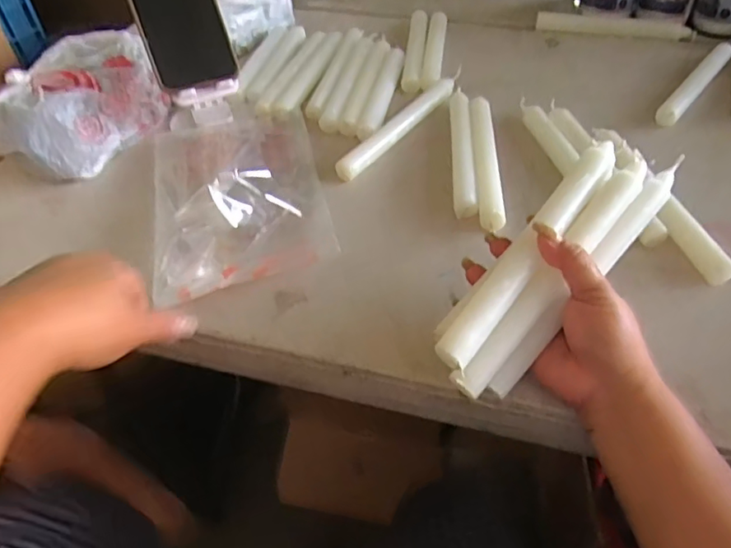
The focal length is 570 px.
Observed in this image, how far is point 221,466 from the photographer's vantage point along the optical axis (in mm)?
1063

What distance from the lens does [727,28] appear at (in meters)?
0.726

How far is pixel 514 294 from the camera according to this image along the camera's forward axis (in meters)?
0.352

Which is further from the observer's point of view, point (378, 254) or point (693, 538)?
point (378, 254)

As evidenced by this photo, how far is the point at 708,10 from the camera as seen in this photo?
2.404 feet

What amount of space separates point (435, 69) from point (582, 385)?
18.76 inches

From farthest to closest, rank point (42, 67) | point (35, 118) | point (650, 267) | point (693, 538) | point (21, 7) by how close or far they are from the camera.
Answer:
1. point (21, 7)
2. point (42, 67)
3. point (35, 118)
4. point (650, 267)
5. point (693, 538)

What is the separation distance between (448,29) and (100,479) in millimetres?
701

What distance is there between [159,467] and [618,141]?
0.936 metres

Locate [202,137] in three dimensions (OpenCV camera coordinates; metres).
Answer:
(-0.177, -0.149, 0.633)

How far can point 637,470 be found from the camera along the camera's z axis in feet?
1.050

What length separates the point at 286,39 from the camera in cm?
80.5

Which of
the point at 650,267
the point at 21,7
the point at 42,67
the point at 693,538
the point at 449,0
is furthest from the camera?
the point at 21,7

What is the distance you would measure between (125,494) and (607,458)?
497 millimetres

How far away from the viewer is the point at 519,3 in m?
0.883

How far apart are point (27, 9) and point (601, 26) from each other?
189.5cm

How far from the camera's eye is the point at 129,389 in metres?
1.058

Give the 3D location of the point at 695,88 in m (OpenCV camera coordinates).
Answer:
(0.370, -0.208, 0.608)

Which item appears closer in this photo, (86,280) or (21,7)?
(86,280)

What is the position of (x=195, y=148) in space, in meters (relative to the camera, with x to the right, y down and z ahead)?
(-0.180, -0.134, 0.621)

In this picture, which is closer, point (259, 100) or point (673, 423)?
point (673, 423)

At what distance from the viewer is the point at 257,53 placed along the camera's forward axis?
2.591 ft

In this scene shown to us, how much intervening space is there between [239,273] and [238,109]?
0.290 metres
